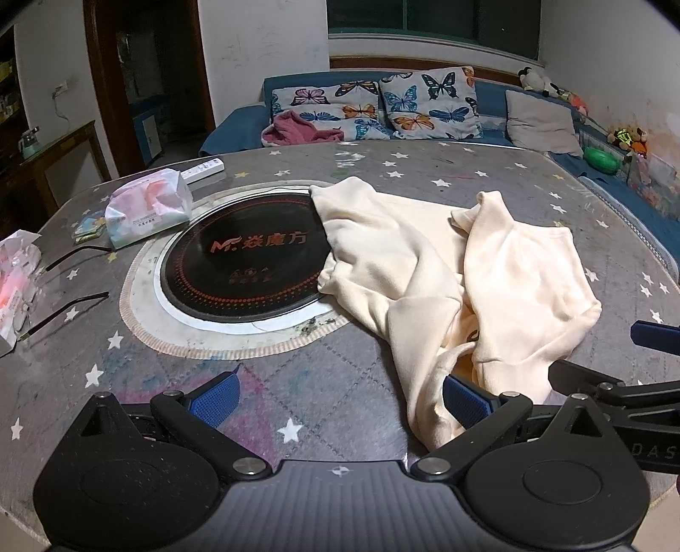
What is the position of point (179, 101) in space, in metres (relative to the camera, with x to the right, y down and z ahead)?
(-1.899, -2.302, 2.788)

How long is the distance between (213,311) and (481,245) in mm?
260

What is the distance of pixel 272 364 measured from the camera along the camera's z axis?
9.07 inches

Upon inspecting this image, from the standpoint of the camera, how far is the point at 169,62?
244.2 centimetres

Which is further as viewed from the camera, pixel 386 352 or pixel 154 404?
pixel 386 352

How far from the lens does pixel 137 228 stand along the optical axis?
347mm

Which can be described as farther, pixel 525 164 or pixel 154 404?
pixel 525 164

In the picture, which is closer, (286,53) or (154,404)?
(154,404)

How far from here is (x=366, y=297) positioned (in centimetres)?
25.9

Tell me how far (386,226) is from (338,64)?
200.3cm

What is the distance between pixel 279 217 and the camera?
387 millimetres

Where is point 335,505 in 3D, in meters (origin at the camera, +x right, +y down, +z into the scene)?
(-0.001, 0.038, 0.048)

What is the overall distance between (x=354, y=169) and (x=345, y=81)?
4.918 ft

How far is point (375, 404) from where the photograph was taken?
0.205 meters

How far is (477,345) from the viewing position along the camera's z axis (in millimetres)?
180

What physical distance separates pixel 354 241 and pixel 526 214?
0.884 ft

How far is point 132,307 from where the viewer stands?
10.98 inches
